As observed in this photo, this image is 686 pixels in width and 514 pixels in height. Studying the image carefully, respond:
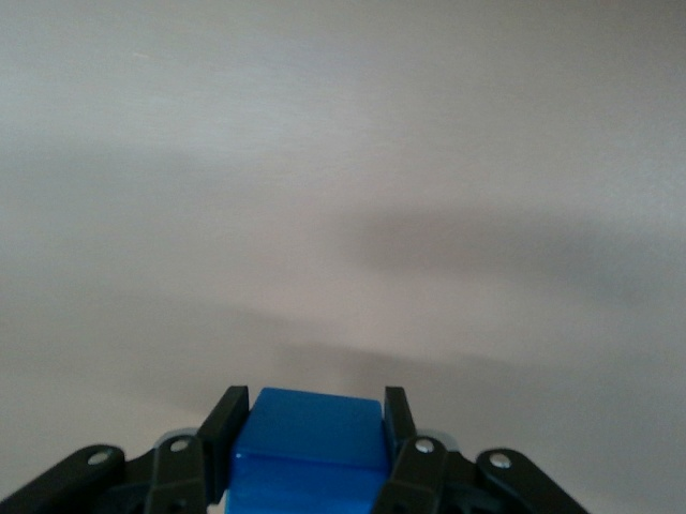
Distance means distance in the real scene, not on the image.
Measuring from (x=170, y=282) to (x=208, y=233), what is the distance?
3.5 cm

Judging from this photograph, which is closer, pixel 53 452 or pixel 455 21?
pixel 455 21

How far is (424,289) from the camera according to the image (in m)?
0.204

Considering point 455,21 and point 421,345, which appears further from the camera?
point 421,345

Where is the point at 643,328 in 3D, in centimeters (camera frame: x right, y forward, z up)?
(14.2, 19.6, -3.3)

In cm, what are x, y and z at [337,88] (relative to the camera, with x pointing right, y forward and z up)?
(-0.4, 19.1, 7.9)

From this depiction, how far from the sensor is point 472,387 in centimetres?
21.1

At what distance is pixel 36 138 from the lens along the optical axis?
21.5cm

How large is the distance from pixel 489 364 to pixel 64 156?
0.244 metres

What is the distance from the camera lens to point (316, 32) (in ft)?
0.614

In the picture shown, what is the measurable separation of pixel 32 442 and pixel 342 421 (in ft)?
0.778

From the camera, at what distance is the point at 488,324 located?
20.4cm

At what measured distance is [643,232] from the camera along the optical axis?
0.187 metres

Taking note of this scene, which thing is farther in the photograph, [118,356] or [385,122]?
[118,356]

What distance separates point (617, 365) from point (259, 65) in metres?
0.225

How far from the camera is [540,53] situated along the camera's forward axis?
177 mm

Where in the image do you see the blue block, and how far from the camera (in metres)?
(310, 448), 0.124 metres

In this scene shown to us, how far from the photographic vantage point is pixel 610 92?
6.97 inches
